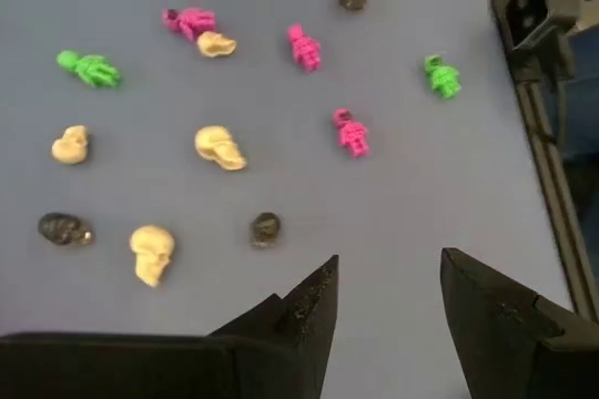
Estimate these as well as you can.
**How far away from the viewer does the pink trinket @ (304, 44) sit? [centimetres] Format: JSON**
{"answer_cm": 25.7}

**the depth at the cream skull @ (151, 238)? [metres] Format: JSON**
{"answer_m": 0.200}

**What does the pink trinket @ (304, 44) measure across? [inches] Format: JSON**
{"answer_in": 0.8}

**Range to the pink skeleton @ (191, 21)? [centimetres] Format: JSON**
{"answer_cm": 24.8}

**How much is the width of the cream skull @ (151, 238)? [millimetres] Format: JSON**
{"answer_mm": 23}

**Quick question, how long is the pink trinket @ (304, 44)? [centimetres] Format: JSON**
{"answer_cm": 3.2}

